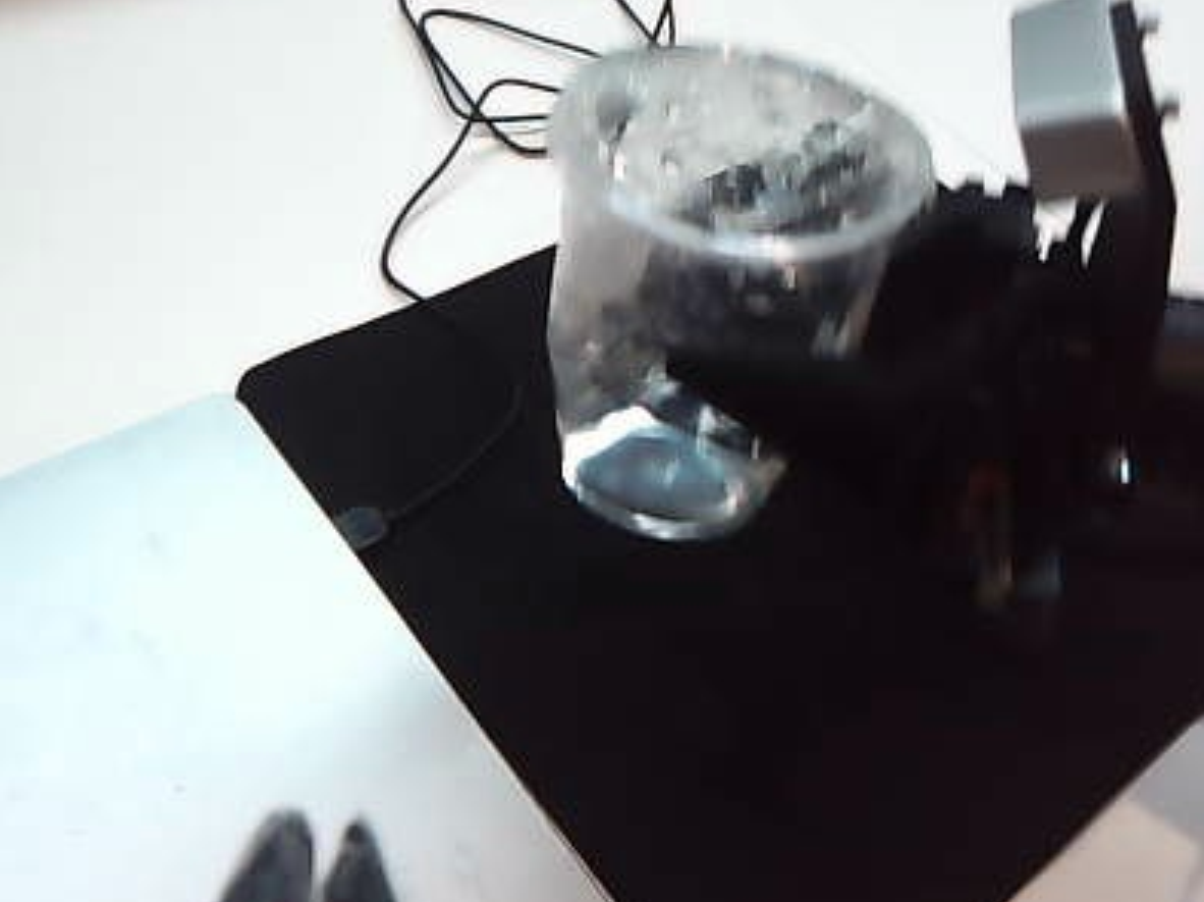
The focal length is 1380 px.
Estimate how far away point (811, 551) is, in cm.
49.5
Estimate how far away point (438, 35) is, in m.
0.676
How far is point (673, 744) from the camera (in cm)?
43.3
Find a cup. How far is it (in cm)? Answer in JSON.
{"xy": [741, 188], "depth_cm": 33.3}
